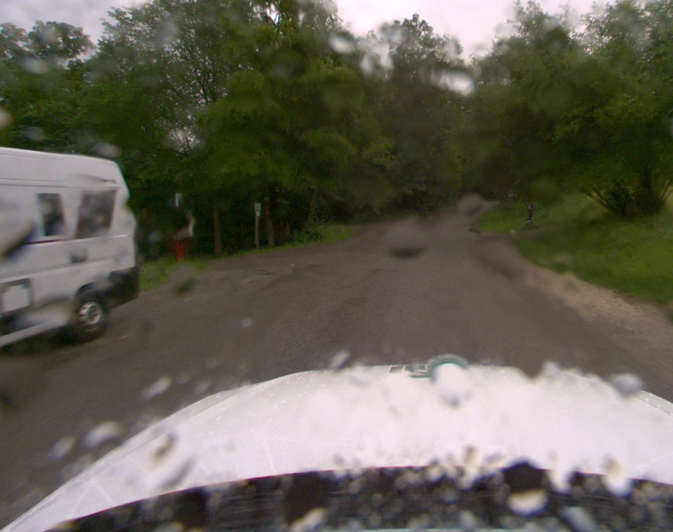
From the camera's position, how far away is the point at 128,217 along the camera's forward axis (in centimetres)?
725

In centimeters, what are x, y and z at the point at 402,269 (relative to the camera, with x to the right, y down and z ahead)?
(153, 8, 1005)

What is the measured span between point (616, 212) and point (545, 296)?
9063mm

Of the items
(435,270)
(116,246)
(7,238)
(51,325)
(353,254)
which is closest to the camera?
(7,238)

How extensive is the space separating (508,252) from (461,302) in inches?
276

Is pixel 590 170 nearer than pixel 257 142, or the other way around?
pixel 590 170

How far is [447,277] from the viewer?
338 inches

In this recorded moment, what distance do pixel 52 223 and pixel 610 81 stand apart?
35.5ft

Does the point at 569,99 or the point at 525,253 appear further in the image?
the point at 525,253

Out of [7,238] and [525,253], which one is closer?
[7,238]

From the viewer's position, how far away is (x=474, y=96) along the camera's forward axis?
12.7 meters

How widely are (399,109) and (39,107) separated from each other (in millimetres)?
25656

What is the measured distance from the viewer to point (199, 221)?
3305 centimetres

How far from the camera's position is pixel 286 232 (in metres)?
26.0

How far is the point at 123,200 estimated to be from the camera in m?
7.20

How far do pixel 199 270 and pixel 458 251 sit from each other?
25.4ft

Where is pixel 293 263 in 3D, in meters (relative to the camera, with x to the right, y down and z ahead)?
(-1.12, -0.11, 13.13)

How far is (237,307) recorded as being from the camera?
737cm

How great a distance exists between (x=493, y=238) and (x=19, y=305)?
1450 centimetres

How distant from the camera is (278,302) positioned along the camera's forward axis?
745cm

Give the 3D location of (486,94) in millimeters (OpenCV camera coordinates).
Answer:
(4029, -4518, 10947)

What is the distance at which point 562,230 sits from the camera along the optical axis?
14151mm

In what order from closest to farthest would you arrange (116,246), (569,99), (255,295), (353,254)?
(116,246)
(255,295)
(569,99)
(353,254)
